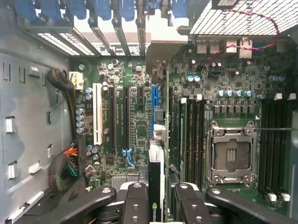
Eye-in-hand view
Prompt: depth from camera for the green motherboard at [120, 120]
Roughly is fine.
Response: 27cm

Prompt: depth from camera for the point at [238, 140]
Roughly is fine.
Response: 27cm

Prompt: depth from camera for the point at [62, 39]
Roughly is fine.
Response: 18cm

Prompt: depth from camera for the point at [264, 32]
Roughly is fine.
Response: 22cm

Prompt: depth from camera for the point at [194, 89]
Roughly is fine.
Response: 27cm

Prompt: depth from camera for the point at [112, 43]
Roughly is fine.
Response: 21cm

